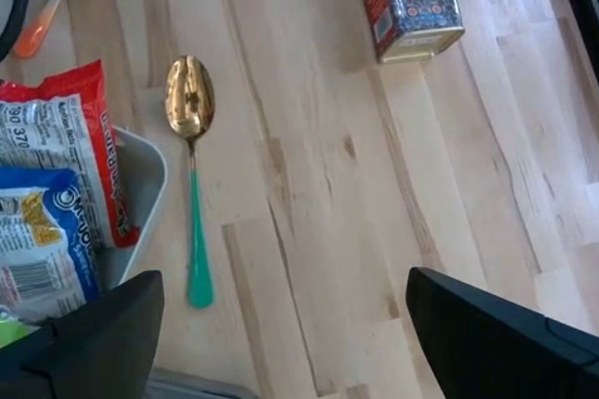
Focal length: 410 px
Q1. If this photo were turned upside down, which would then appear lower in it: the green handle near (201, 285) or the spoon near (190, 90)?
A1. the spoon

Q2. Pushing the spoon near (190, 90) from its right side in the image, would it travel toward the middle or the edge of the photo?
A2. the edge

